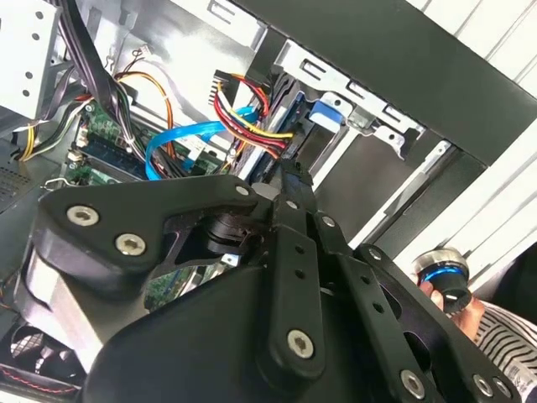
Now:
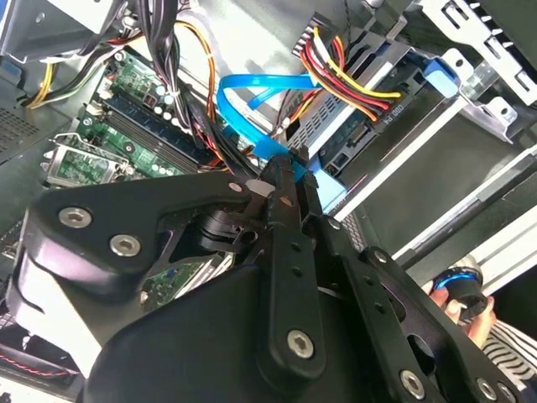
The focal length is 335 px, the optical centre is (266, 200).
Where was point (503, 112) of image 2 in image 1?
[390, 138]
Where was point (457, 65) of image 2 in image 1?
[336, 104]
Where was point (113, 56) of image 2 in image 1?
[84, 108]
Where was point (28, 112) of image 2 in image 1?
[21, 165]
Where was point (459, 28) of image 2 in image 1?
[320, 79]
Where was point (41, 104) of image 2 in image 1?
[31, 156]
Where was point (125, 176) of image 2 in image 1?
hidden
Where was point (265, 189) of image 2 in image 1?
moved
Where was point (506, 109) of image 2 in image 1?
[393, 135]
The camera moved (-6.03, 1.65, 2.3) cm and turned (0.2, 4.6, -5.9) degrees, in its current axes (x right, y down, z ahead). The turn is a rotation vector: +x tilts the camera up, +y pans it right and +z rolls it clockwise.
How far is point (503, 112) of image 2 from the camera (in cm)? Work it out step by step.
Match in image 1: (390, 138)
Lens distortion: small
With the camera's turn undone = (390, 138) rotated by (-0.2, -4.6, 5.9) degrees = (366, 152)
Shift in x = 366 - 503 = -137 px
Pixels from centre = 366 - 266 = 100 px
Depth = (focal length × move right - pixels from centre × move ahead) / shift = (335 × (-6.03) - 100 × 2.3) / (-137) = (-2020.05 - 230) / (-137) = -2250.05 / (-137) = 16.4 cm
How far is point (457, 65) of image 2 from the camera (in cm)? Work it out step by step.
Match in image 1: (336, 104)
Lens distortion: small
With the camera's turn undone = (336, 104) rotated by (-0.2, -4.6, 5.9) degrees = (318, 113)
Shift in x = 318 - 457 = -139 px
Pixels from centre = 318 - 266 = 52 px
Depth = (focal length × move right - pixels from centre × move ahead) / shift = (335 × (-6.03) - 52 × 2.3) / (-139) = (-2020.05 - 119.6) / (-139) = -2139.65 / (-139) = 15.4 cm
